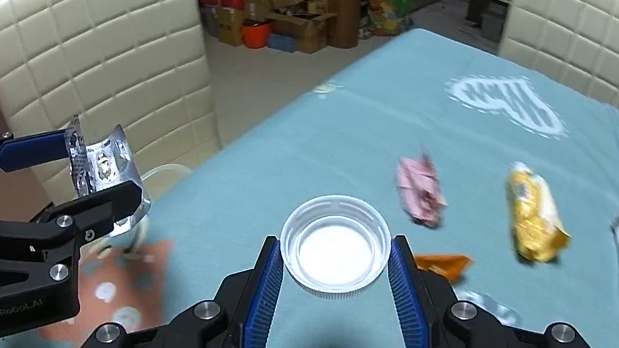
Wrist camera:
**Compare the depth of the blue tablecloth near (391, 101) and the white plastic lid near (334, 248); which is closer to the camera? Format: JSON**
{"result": "white plastic lid"}

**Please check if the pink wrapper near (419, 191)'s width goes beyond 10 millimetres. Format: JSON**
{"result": true}

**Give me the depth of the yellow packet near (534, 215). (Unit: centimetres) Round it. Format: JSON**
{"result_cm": 22}

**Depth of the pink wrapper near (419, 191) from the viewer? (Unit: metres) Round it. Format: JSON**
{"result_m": 0.25}

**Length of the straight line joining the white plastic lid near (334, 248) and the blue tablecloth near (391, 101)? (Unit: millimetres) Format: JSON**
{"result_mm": 267}

